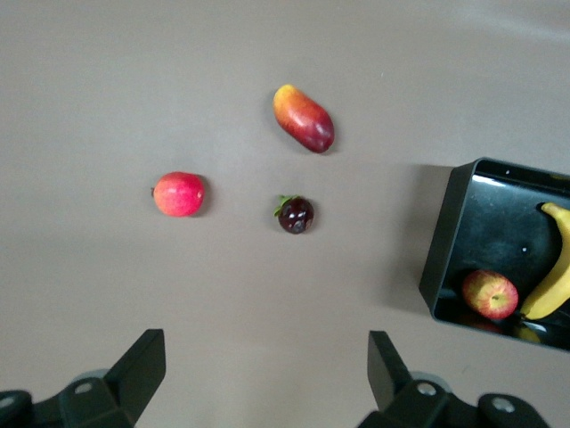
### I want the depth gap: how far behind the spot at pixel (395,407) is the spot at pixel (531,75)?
44.7 centimeters

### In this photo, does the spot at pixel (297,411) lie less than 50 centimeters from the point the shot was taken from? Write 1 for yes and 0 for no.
0

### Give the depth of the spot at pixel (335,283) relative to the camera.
60.8 centimeters

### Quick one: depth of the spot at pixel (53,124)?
61.6 centimeters

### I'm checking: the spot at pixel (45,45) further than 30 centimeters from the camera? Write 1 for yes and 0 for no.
1

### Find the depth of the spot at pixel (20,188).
63.6 centimeters

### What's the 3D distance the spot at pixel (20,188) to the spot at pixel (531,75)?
90.3 centimeters

